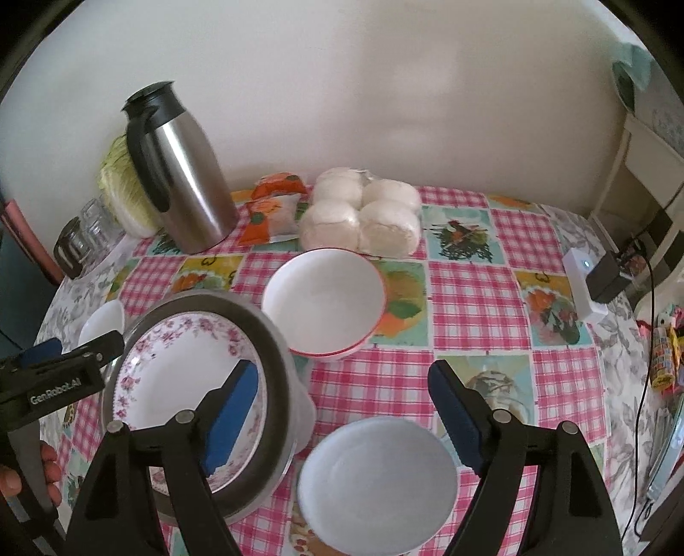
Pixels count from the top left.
| the spot at pixel [318, 106] depth | 13.9 in. |
| the spot at pixel [547, 281] depth | 11.2 in. |
| the spot at pixel [406, 129] depth | 14.6 in. |
| the spot at pixel [232, 222] depth | 15.4 in. |
